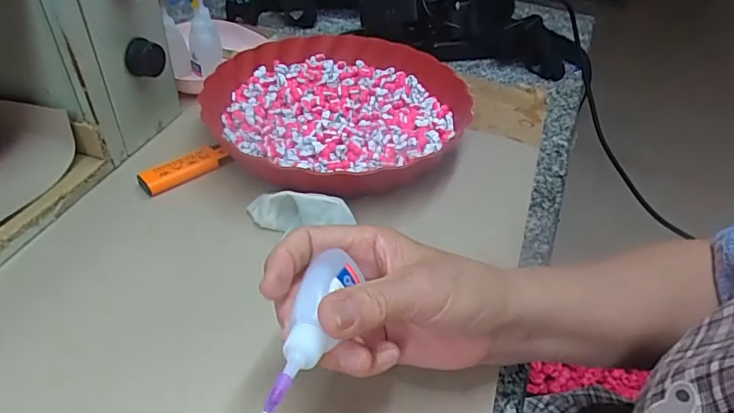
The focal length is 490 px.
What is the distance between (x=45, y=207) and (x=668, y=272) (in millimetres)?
455

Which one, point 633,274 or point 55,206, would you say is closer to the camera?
point 633,274

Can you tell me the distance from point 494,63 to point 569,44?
0.108 m

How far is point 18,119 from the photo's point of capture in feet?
1.308

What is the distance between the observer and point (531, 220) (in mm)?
430

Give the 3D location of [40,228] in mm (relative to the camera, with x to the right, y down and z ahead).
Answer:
(-246, 17, 368)

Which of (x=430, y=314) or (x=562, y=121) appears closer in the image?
(x=430, y=314)

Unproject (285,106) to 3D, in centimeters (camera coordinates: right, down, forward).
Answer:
(-8.4, -10.3, 50.3)

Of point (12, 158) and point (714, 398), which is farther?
point (12, 158)

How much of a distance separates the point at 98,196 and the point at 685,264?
45.7cm

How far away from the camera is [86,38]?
0.371 meters

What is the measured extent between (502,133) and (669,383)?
1.113 feet

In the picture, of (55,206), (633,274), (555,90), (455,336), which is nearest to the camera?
(455,336)

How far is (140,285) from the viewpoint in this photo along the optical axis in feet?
1.147

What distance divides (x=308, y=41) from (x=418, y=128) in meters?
0.186

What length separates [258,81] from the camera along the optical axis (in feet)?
1.677

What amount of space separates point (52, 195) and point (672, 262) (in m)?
0.460

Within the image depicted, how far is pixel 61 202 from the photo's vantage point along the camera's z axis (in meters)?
0.385

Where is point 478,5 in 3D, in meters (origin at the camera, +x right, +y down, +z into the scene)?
(0.145, -0.261, 0.637)

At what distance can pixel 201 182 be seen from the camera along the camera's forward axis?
1.416ft

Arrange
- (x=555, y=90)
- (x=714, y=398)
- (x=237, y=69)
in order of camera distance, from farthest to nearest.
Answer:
(x=555, y=90) > (x=237, y=69) > (x=714, y=398)

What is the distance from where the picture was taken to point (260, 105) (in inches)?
19.32

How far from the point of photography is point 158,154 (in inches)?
18.01
